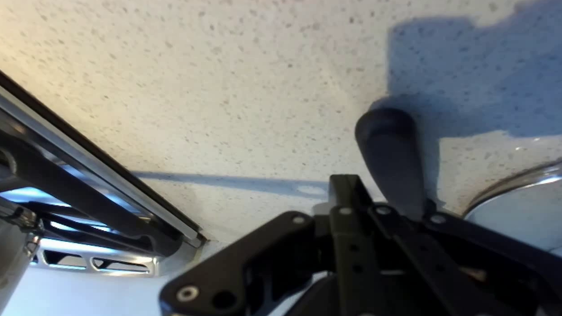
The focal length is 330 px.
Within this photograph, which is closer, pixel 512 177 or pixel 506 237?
pixel 506 237

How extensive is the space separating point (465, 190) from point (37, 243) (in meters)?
0.396

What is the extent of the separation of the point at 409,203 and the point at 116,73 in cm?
18.7

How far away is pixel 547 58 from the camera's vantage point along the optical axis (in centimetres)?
12.3

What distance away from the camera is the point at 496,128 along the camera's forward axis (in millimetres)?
161

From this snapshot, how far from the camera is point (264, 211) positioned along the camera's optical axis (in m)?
0.324

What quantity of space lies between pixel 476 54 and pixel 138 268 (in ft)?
1.452

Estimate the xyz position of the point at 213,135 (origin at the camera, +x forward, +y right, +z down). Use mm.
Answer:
(218, -45, -15)

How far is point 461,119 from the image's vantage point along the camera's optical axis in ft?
0.525

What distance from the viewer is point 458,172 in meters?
0.200

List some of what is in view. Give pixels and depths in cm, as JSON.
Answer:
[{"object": "black-handled utensil", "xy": [393, 150], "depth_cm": 16.6}]

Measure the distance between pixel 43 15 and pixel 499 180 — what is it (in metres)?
0.259

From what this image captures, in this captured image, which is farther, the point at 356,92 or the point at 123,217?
the point at 123,217

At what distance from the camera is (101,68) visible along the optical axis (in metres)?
0.180

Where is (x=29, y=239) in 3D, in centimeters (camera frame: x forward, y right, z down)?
(32.5, -24.7, 8.0)

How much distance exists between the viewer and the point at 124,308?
1.522ft

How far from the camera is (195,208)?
356 mm

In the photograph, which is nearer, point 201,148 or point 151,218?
point 201,148
